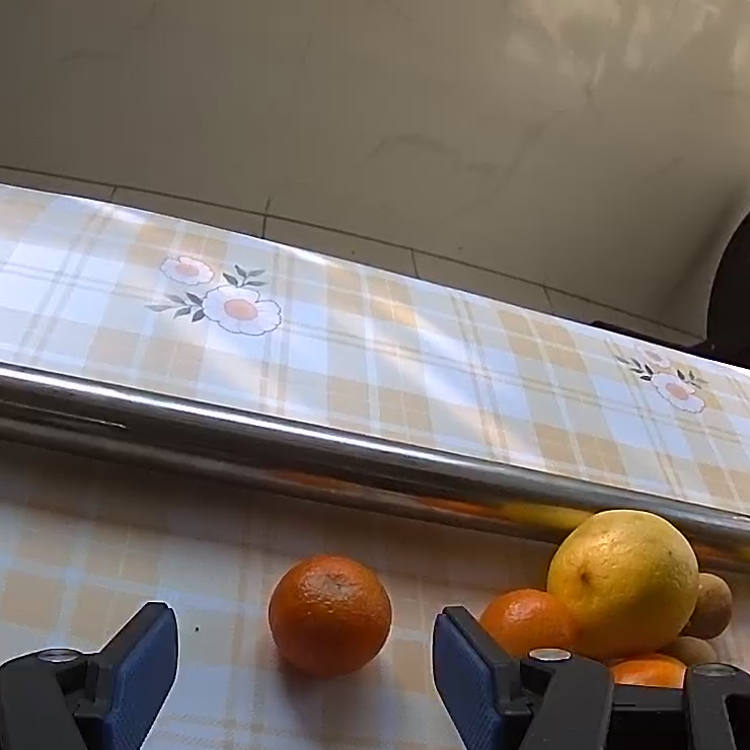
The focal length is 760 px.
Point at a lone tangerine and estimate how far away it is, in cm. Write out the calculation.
Location: (328, 614)
Opposite edges: (269, 631), (390, 600)
Size in pixels = sqrt((390 - 269)**2 + (631 - 600)**2) = 125 px
True size ~ 3.8 cm
Depth = focal length * true size / size in pixels = 760 * 3.8 / 125 = 23.1 cm
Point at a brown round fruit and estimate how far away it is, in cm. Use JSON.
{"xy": [711, 606], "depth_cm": 27.6}
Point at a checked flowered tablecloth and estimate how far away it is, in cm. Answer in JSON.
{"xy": [12, 285], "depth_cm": 33.7}
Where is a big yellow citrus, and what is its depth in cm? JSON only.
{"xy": [622, 584], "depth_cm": 23.6}
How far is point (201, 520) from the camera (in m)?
0.269
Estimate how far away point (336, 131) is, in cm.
130.1
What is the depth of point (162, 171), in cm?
135.8
